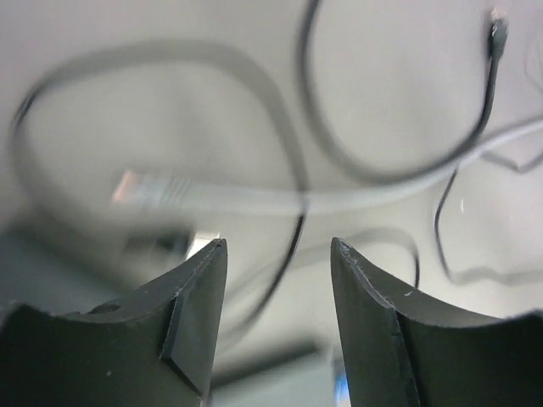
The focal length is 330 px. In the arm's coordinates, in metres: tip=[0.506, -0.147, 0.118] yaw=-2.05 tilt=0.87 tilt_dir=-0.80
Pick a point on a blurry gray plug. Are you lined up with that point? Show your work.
Blurry gray plug: pixel (145, 189)
Where the gripper would land if it went straight down: (233, 223)
Gap right in the image ≈ -0.059 m
Gap up in the image ≈ 0.026 m
Image right, in the arm's axes = (cos(yaw), sin(yaw)) = (cos(-2.05), sin(-2.05)) = (-0.461, -0.887)
Image up, in the arm's axes = (-sin(yaw), cos(yaw)) = (0.887, -0.461)
Move = gap right × image right + gap up × image up = -0.059 × (-0.461, -0.887) + 0.026 × (0.887, -0.461) = (0.050, 0.040) m
Target = tip + move = (0.506, -0.147) + (0.050, 0.040) = (0.556, -0.107) m
Length of the move = √(0.050² + 0.040²) = 0.064 m
Lined up (within 0.02 m)? 0.064 ≥ 0.02, so no
